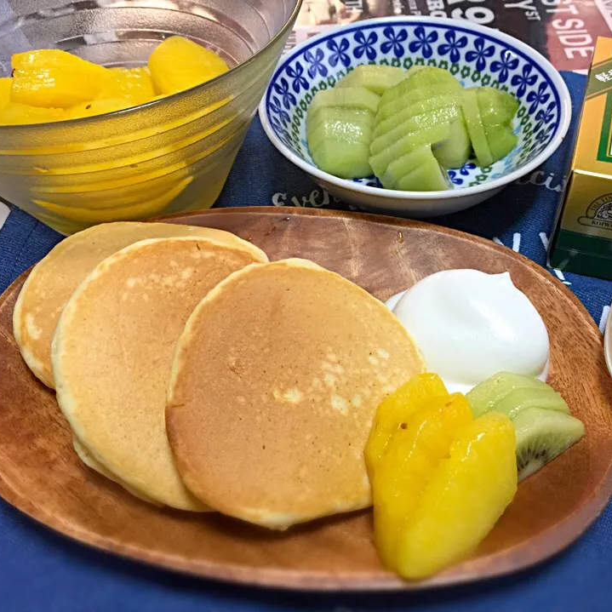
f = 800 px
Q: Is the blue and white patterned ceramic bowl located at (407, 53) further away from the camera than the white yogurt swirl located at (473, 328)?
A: yep
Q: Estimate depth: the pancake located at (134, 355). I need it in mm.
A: about 256 mm
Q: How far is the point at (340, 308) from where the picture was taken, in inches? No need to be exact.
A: about 11 in
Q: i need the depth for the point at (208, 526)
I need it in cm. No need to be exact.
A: about 24 cm
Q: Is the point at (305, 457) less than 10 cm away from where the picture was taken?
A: nope
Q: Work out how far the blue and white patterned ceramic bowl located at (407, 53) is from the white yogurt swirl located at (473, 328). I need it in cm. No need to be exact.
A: about 18 cm
